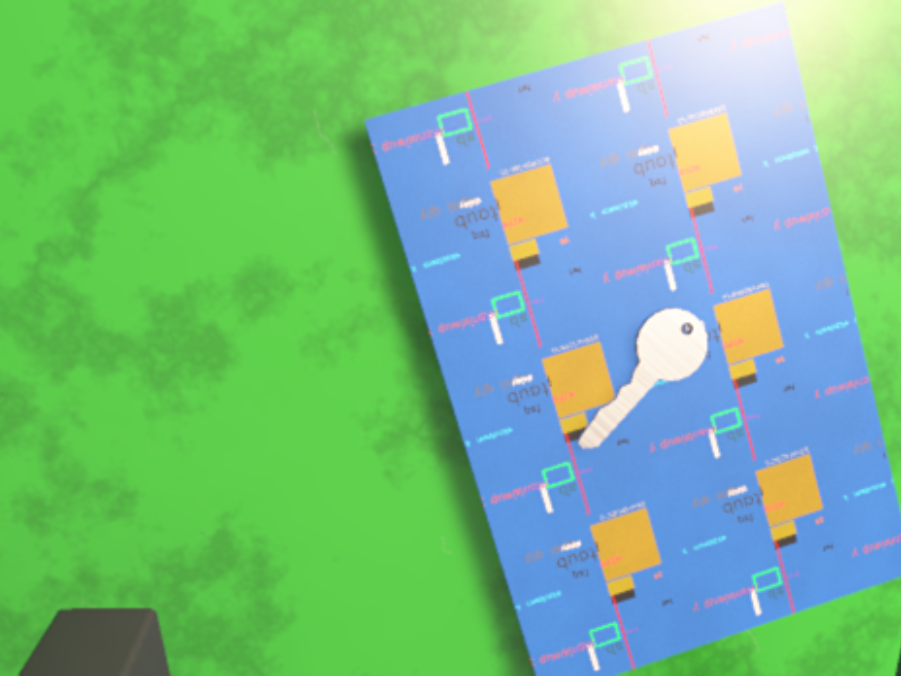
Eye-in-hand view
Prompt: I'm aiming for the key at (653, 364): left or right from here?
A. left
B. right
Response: B.

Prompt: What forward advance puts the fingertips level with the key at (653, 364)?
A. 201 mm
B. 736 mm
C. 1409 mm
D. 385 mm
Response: A.

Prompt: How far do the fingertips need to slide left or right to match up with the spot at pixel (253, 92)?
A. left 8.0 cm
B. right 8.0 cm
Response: A.

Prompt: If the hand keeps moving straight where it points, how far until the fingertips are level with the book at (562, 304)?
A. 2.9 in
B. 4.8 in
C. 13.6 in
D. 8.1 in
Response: D.

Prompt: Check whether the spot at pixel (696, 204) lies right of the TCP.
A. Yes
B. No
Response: A.

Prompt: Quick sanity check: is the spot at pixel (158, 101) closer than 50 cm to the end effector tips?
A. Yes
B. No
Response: A.

